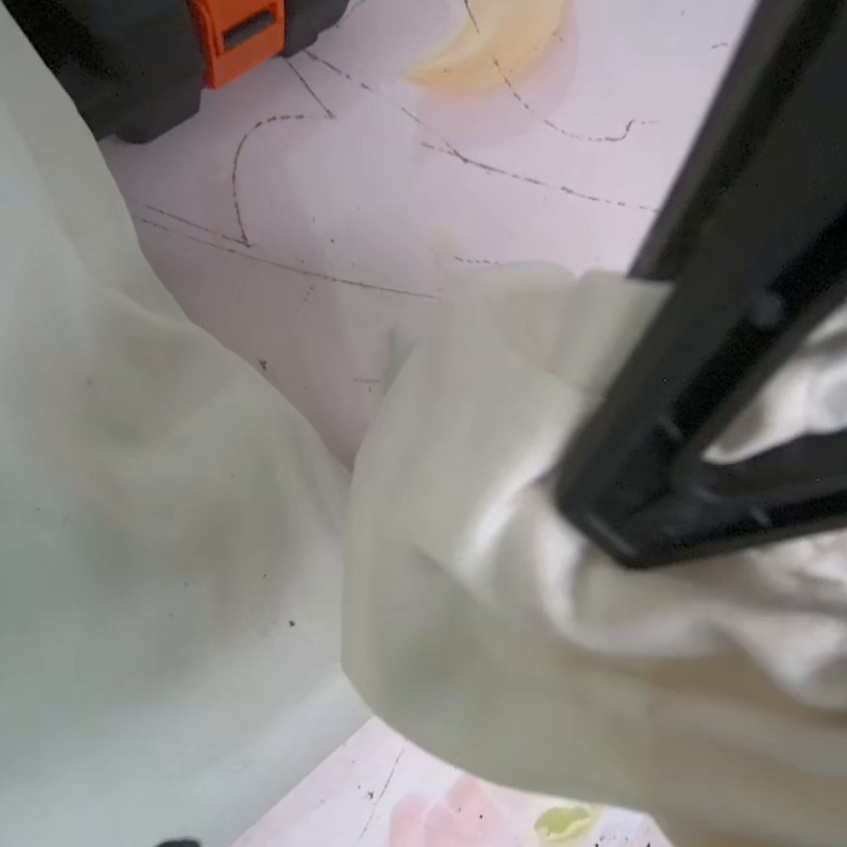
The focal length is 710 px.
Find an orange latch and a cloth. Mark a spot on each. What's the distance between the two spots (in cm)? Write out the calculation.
Orange latch: at (239, 8), depth ≈ 26.2 cm
Cloth: at (36, 497), depth ≈ 16.7 cm
Gap across the image ≈ 16.8 cm
Depth gap = 26.2 − 16.7 = 9.5 cm
Total distance = √(gap across the image² + depth gap²) = √(16.8² + 9.5²) = 19.3 cm
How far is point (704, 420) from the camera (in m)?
0.067
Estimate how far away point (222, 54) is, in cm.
27.1
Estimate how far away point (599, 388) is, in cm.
7.7
